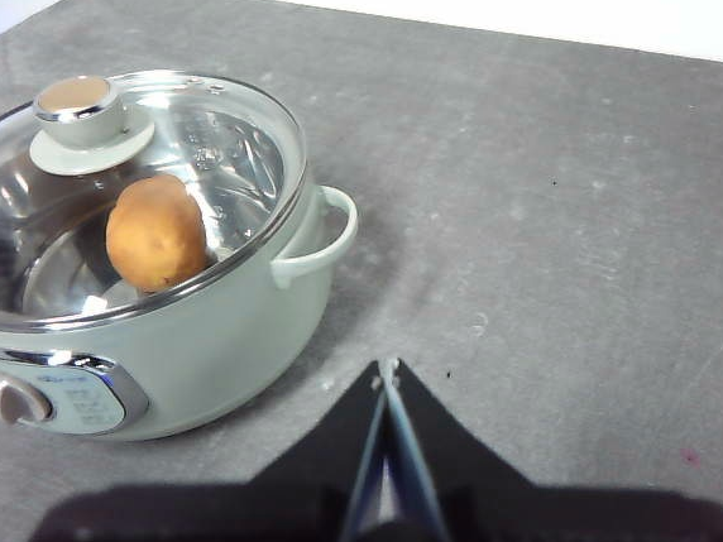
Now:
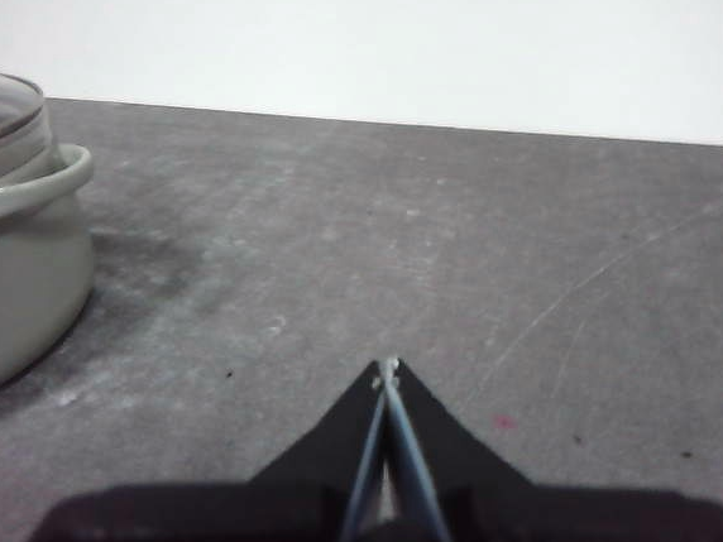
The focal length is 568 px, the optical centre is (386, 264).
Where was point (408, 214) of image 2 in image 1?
[595, 187]
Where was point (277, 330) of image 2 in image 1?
[481, 329]
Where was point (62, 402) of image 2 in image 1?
[324, 387]
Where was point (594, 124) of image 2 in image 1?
out of view
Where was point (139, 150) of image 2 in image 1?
[322, 80]
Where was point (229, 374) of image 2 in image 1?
[448, 374]
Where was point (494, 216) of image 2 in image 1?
[686, 197]
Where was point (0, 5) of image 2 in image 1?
out of view
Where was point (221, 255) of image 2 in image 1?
[421, 233]
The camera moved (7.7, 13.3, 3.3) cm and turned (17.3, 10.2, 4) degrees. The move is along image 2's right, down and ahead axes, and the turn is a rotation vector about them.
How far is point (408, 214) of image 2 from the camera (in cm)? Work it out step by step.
In image 1: (595, 187)
Lens distortion: small
Without the rotation = (595, 187) rotated by (-17.3, -10.2, -4) degrees = (486, 349)
Disparity in y = 349 - 214 = 135 px
Pixels from centre = 349 - 264 = 85 px
Depth = (focal length * move down - pixels from centre * move ahead) / disparity = (568 * 13.3 - 85 * 3.3) / 135 = (7554.4 - 280.5) / 135 = 7273.9 / 135 = 53.9 cm
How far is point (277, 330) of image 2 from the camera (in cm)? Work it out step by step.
In image 1: (481, 329)
Lens distortion: small
Without the rotation = (481, 329) rotated by (-17.3, -10.2, -4) degrees = (393, 509)
Disparity in y = 509 - 330 = 179 px
Pixels from centre = 509 - 264 = 245 px
Depth = (focal length * move down - pixels from centre * move ahead) / disparity = (568 * 13.3 - 245 * 3.3) / 179 = (7554.4 - 808.5) / 179 = 6745.9 / 179 = 37.7 cm
